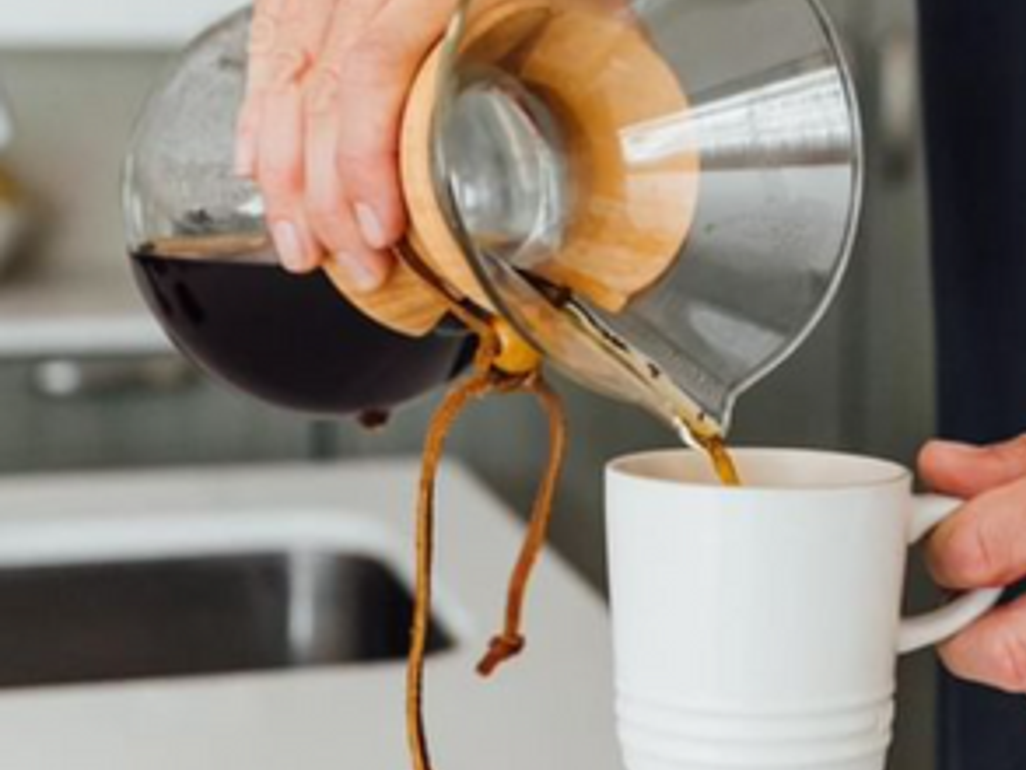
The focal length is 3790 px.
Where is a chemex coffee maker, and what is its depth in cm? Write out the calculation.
Location: (541, 201)
Endpoints: (232, 383), (828, 33)
Apparent size = sqrt((828 - 232)^2 + (383 - 33)^2) = 691 px
Physical size: about 21.7 cm
Depth = focal length * physical size / apparent size = 3790 * 21.7 / 691 = 119.0 cm
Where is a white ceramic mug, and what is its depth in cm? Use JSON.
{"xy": [765, 617], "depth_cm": 109.1}
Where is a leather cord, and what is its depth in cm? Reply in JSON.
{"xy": [421, 533], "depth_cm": 113.2}
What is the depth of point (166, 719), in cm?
160.3
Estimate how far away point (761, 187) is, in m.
1.197
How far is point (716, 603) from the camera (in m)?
1.092
